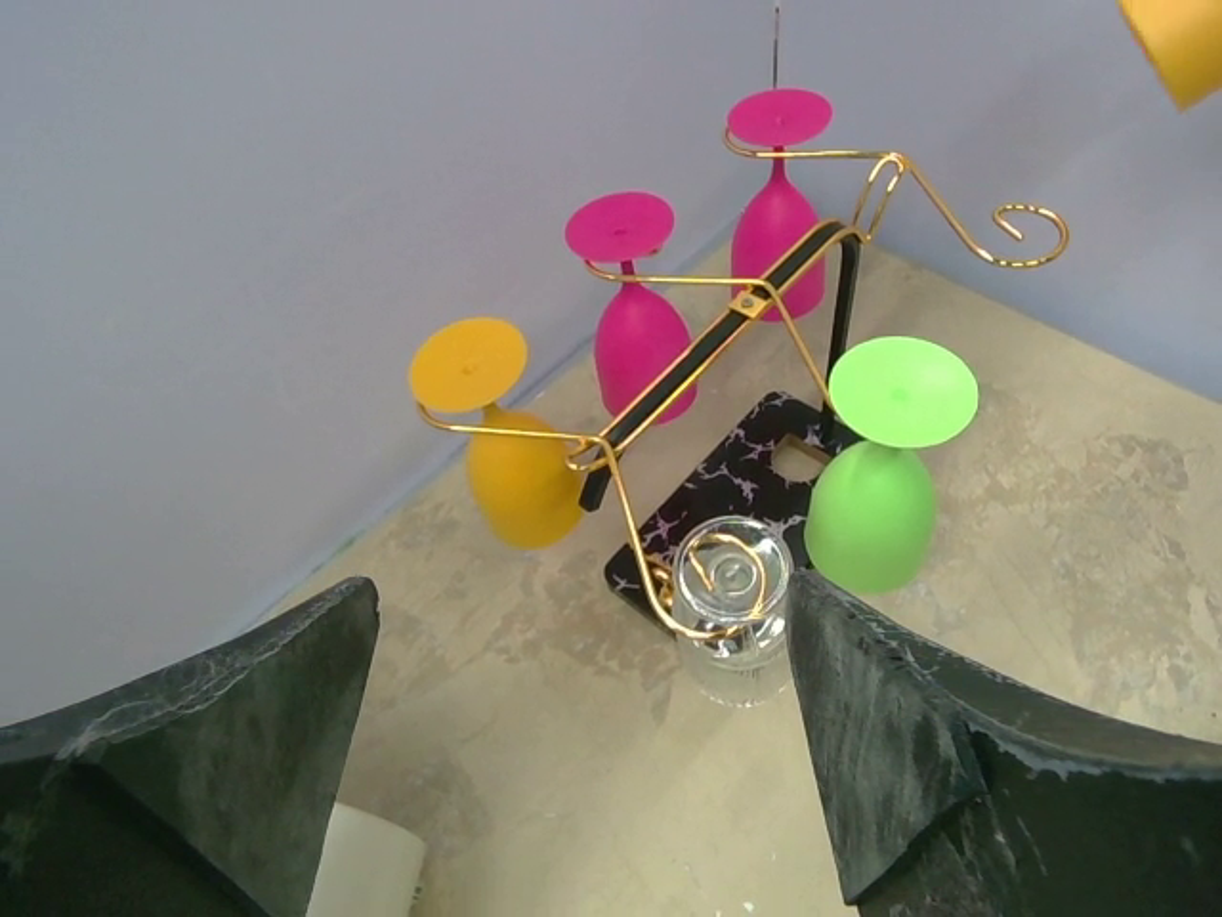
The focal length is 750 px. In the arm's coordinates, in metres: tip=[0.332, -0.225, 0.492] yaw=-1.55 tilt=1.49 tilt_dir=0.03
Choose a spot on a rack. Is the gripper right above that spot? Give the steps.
Rack: at (764, 306)
Going straight down, the gripper lands at: (700, 902)
Offset right in the image ≈ 0.075 m
Offset up in the image ≈ 0.280 m
Image right, in the arm's axes = (cos(yaw), sin(yaw)) = (cos(-1.55), sin(-1.55)) = (0.021, -1.000)
Image up, in the arm's axes = (-sin(yaw), cos(yaw)) = (1.000, 0.021)
Move = offset right × image right + offset up × image up = 0.075 × (0.021, -1.000) + 0.280 × (1.000, 0.021) = (0.282, -0.069) m
New position = tip + move = (0.332, -0.225) + (0.282, -0.069) = (0.614, -0.294) m
Distance to move = √(0.282² + (-0.069)²) = 0.290 m
Lined up (within 0.02 m)? 0.290 ≥ 0.02, so no
